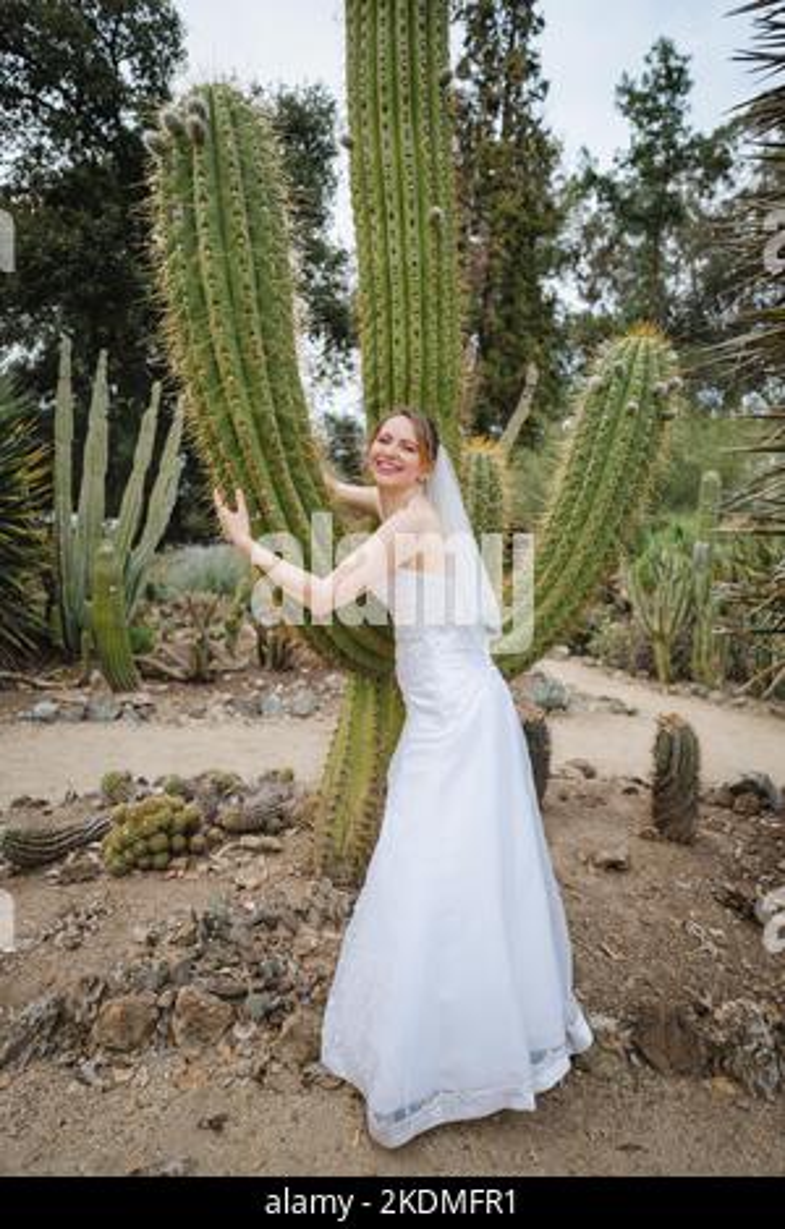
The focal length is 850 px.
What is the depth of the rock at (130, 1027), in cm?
227.0
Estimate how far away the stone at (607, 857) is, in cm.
330.1
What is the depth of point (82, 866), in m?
3.182
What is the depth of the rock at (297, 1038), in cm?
224.2
